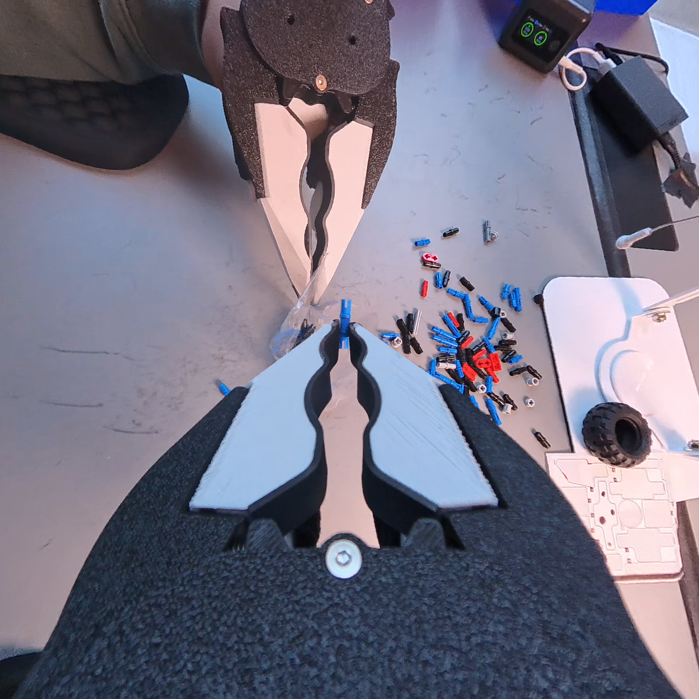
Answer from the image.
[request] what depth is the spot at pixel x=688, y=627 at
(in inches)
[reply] 10.8 in
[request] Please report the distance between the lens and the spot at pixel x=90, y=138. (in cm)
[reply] 23.8 cm
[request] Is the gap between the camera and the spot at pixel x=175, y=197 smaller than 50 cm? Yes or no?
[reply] yes
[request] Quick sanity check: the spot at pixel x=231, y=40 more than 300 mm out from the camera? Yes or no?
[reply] no
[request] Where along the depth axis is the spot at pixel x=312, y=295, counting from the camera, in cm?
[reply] 19.6 cm
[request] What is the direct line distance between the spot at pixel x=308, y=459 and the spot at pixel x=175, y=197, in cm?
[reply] 27.5 cm
